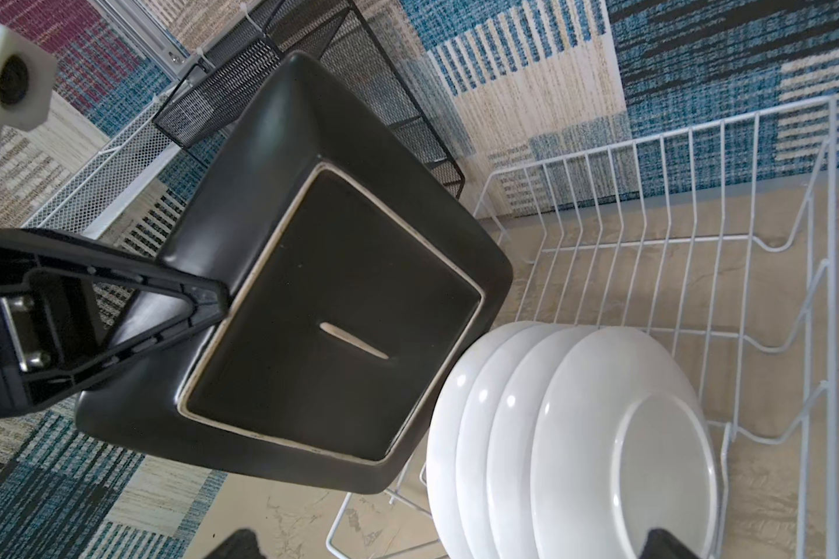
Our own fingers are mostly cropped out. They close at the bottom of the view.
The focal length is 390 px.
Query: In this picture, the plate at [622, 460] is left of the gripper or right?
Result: Right
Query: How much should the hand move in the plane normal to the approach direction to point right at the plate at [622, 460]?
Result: Right by 10.1 centimeters / down by 7.7 centimeters
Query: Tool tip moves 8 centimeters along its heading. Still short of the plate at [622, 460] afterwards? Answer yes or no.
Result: Yes
